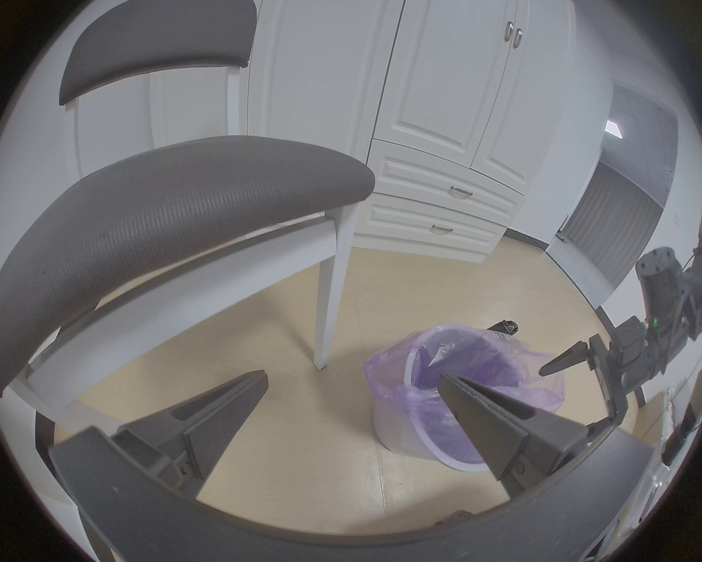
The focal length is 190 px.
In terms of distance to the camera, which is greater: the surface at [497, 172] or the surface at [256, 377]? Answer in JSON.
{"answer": "surface at [497, 172]"}
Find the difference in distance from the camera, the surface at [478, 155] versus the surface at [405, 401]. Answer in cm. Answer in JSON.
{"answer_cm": 35}
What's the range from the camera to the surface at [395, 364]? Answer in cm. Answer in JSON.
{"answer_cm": 25}
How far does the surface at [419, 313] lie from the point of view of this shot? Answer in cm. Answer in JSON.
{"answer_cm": 63}
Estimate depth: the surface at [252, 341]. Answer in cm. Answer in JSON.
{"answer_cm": 46}
